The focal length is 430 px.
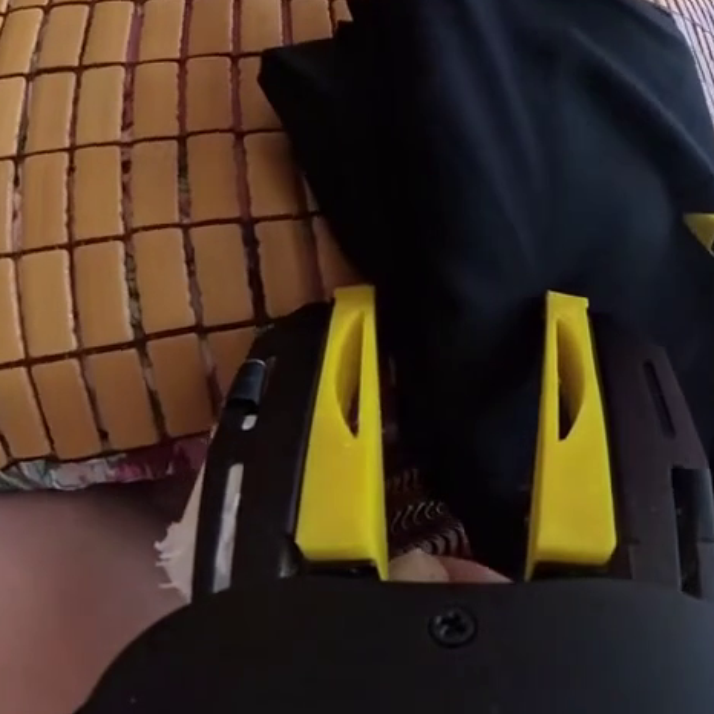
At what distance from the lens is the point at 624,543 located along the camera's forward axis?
58 mm

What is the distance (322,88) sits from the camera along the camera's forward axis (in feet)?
0.48

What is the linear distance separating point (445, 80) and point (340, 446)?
0.361 feet

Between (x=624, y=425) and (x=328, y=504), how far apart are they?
58 millimetres

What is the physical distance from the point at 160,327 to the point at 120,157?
7.0 cm

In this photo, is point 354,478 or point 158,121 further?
point 158,121

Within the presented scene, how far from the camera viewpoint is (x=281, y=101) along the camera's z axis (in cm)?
15.6

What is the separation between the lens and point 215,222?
0.17 meters

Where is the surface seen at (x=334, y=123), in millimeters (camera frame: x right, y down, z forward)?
(-12, -87, 149)

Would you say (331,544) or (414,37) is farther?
(414,37)

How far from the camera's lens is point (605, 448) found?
7.1 centimetres

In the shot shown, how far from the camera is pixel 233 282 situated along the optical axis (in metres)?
0.17

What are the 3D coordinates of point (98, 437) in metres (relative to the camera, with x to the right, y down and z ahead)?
(-0.102, 0.034, 0.158)

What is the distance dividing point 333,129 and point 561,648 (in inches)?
6.54

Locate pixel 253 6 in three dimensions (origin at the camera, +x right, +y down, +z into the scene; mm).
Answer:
(-60, -161, 163)

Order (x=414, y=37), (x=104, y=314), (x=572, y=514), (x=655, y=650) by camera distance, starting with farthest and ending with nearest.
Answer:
(x=104, y=314)
(x=414, y=37)
(x=572, y=514)
(x=655, y=650)

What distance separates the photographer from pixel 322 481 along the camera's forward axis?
7.7cm

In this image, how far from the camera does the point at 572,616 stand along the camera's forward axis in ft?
0.15

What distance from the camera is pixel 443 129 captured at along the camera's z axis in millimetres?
115

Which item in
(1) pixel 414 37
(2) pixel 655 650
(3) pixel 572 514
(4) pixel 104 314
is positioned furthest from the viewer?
(4) pixel 104 314

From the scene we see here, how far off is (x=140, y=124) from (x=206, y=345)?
9.5 cm

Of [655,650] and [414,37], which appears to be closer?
[655,650]

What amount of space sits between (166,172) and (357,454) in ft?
0.47
